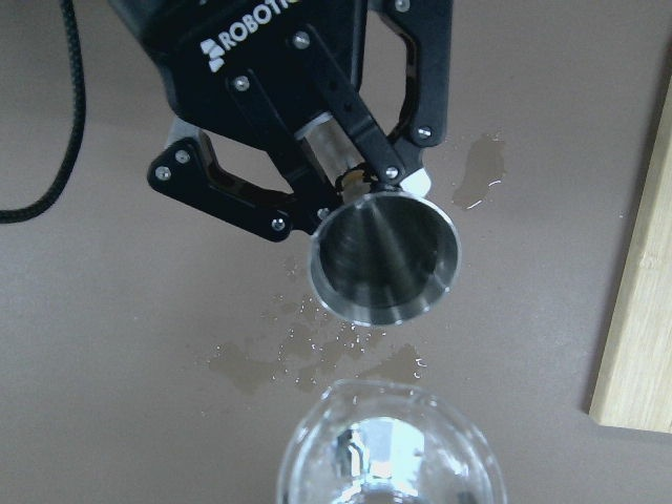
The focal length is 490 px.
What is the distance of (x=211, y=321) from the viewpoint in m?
0.393

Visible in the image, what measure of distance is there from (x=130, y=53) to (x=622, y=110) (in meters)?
0.377

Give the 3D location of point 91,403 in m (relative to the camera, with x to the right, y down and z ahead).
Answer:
(-0.203, 0.127, 0.400)

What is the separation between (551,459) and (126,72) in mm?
472

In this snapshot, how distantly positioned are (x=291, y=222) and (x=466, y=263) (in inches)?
8.98

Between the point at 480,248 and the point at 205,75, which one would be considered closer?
the point at 205,75

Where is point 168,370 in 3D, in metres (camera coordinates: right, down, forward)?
(-0.138, 0.098, 0.398)

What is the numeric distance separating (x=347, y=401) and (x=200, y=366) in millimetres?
125

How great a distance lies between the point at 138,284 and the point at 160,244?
0.037 metres

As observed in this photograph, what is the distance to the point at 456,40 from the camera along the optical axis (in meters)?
0.365

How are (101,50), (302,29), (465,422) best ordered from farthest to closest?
(465,422) → (101,50) → (302,29)

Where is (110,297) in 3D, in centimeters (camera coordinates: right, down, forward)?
(-18.0, 3.8, 38.7)

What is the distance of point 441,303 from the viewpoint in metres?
0.399

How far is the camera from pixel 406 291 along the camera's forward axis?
17.0cm

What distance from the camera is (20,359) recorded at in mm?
391

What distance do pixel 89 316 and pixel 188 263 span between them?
9.1 centimetres

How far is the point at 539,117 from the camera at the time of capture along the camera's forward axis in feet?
1.237

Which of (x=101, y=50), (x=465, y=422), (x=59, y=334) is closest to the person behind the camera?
(x=101, y=50)

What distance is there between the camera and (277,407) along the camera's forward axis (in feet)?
1.338

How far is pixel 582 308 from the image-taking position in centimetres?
40.4

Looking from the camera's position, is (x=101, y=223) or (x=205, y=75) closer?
(x=205, y=75)

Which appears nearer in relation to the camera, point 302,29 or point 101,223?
point 302,29

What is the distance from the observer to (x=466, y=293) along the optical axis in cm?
39.8
